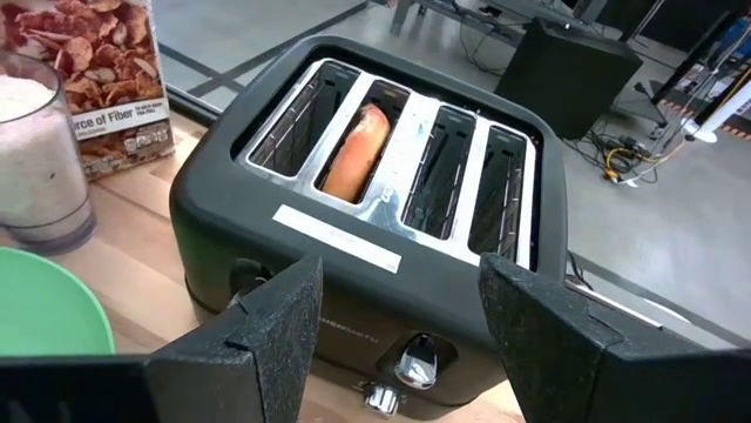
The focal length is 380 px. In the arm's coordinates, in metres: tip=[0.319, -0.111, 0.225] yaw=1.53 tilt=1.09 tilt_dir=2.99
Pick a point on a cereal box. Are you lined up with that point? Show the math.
Cereal box: at (89, 35)
Going straight down, the gripper lands at: (366, 367)
Gap right in the picture ≈ -0.240 m
Gap up in the picture ≈ 0.262 m
Picture right, in the arm's axes = (cos(yaw), sin(yaw)) = (cos(1.53), sin(1.53)) = (0.041, 0.999)
Picture up, in the arm's axes = (-sin(yaw), cos(yaw)) = (-0.999, 0.041)
Move = gap right × picture right + gap up × picture up = -0.240 × (0.041, 0.999) + 0.262 × (-0.999, 0.041) = (-0.272, -0.229) m
Target = tip + move = (0.319, -0.111) + (-0.272, -0.229) = (0.047, -0.340) m
Length of the move = √((-0.272)² + (-0.229)²) = 0.356 m
Lined up (within 0.02 m)? 0.356 ≥ 0.02, so no
